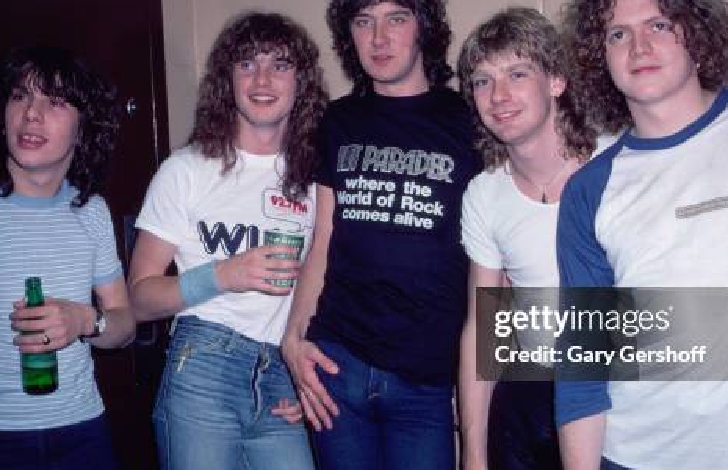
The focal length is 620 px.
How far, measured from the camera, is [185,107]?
2.14 m

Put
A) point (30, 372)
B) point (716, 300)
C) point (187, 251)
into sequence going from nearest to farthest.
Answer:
point (716, 300)
point (30, 372)
point (187, 251)

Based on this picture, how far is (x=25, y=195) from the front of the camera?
1.37 meters

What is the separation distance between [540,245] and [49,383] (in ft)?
3.52

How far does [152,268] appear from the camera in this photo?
1542 millimetres

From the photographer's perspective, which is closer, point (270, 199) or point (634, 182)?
point (634, 182)

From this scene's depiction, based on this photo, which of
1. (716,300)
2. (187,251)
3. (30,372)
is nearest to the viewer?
(716,300)

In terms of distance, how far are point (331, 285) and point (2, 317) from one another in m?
0.70

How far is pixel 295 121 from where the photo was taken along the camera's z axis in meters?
1.67

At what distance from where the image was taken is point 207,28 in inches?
85.7

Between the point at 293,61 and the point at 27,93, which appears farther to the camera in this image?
the point at 293,61

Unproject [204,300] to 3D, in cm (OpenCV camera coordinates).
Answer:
(-38, 15, 149)

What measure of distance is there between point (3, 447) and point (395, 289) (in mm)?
866

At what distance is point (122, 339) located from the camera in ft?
4.93

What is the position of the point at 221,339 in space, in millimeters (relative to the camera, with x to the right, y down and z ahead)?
(-339, 248, 1487)

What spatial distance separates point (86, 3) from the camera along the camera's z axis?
1.68 m

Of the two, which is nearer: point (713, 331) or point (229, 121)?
point (713, 331)

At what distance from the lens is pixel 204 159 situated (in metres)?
1.58

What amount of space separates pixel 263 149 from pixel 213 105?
183 mm

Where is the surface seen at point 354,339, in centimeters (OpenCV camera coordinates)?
(-2, 25, 146)

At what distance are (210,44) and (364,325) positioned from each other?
49.4 inches

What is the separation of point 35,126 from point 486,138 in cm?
100

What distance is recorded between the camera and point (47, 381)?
1289mm
